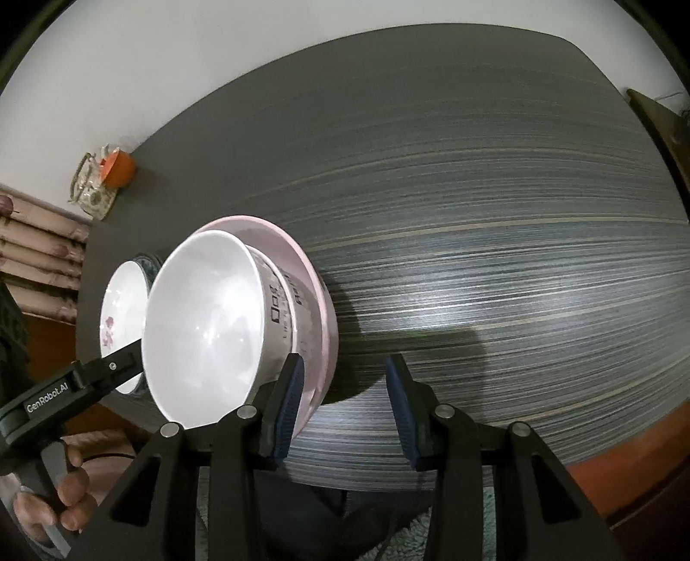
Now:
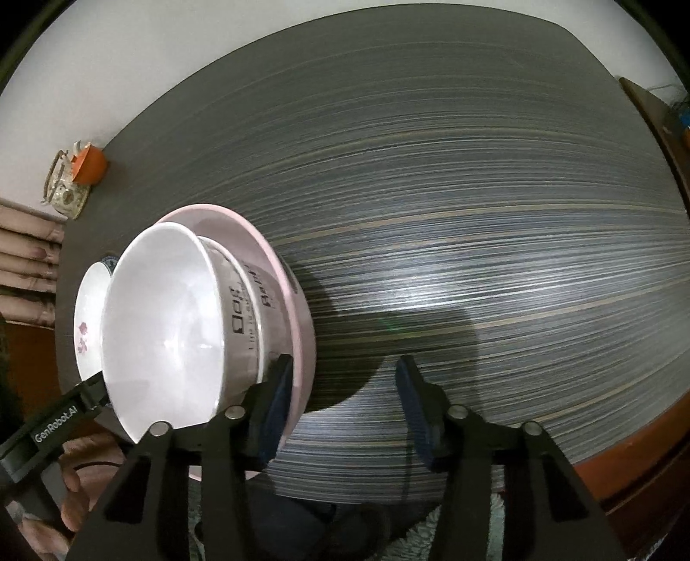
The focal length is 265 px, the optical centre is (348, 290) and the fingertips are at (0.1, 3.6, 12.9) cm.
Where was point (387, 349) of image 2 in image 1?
[399, 346]
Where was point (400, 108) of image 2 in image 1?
[417, 130]
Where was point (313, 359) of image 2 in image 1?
[336, 354]
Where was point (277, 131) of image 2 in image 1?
[305, 149]
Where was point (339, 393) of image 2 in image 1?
[356, 386]
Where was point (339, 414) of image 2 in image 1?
[355, 404]
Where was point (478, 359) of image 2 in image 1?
[481, 357]
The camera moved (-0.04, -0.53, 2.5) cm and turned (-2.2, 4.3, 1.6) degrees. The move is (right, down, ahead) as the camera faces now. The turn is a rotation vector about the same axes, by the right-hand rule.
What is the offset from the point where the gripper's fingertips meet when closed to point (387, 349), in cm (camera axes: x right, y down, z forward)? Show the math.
In image 1: (399, 346)
Lens distortion: small
Corrected for the turn = (399, 346) rotated by (2.2, -4.3, -1.6) degrees = (380, 334)
Shift in y = 334 - 349 = -15 px
Pixels from centre = 334 - 290 = 44 px
Depth = (focal length × move down - pixels from centre × move ahead) / shift = (265 × (-0.53) - 44 × 2.5) / (-15) = (-140.45 - 110) / (-15) = -250.45 / (-15) = 16.7 cm
Right of the camera = (x - centre x) × depth / focal length = (387 - 348) × 16.7 / 265 = 2.5 cm
Down from the camera = (y - centre y) × depth / focal length = (349 - 290) × 16.7 / 265 = 3.7 cm
Offset = (right, down, depth) - fingertips = (2.5, 3.7, 16.7) - (0.1, 3.6, 12.9) = (2.4, 0.1, 3.8) cm
Between the fingers? no
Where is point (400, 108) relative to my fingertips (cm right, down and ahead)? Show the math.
In image 1: (417, 130)
Lens distortion: too large to triangulate
Depth ≈ 18.8 cm
Right of the camera ≈ 4.6 cm
Down from the camera ≈ -15.9 cm
Offset = (right, down, depth) - fingertips = (4.6, -15.9, 18.8) - (0.1, 3.6, 12.9) = (4.5, -19.5, 5.9) cm
Between the fingers? no
